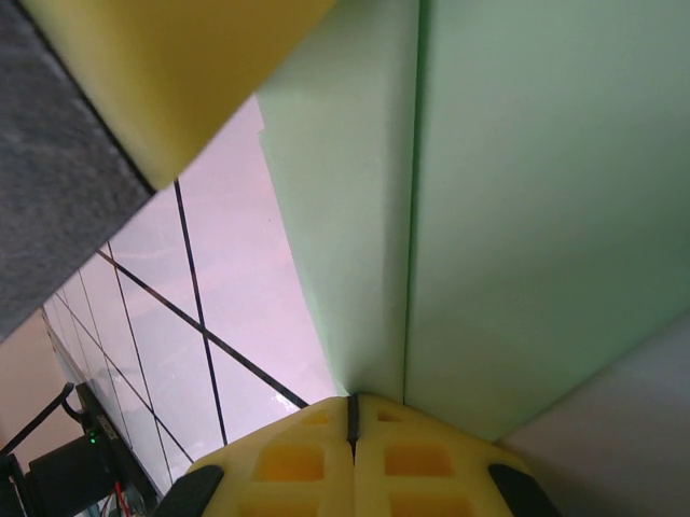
[INFO] distance camera to the spot at pixel (x=472, y=456): 6.5 centimeters
[INFO] depth reading for the spot at pixel (x=321, y=152): 8.0 centimeters
[INFO] the spot at pixel (x=231, y=249) depth: 12.0 centimeters
[INFO] the spot at pixel (x=409, y=430) range from camera: 7.3 centimeters
[INFO] distance camera to the spot at pixel (x=440, y=461): 6.9 centimeters
[INFO] the spot at pixel (x=551, y=299)–the spot at pixel (x=440, y=461) distance: 3.2 centimeters
